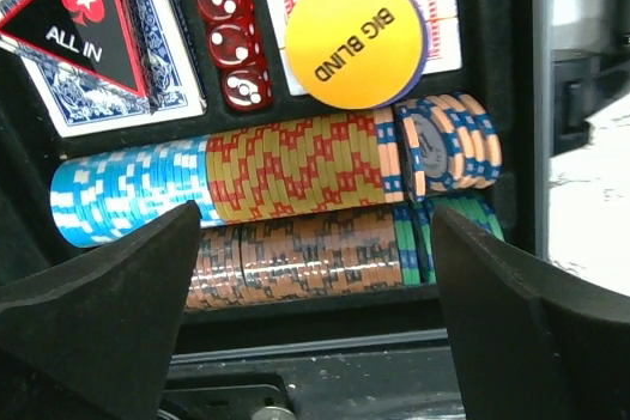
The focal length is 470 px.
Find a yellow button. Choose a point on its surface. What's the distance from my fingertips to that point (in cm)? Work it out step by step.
Where the fingertips would meet: at (314, 216), depth ≈ 14.9 cm
Yellow button: at (353, 29), depth ≈ 16.2 cm
Ahead = object depth - fingertip depth = 16.2 - 14.9 = 1.3 cm
Right of the fingertips ≈ 1.3 cm
Down from the fingertips ≈ -6.3 cm
Straight-line distance = √(ahead² + right² + down²) = √(1.3² + 1.3² + (-6.3)²) = 6.6 cm
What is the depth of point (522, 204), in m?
0.18
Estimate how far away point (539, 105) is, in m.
0.16
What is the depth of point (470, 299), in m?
0.11
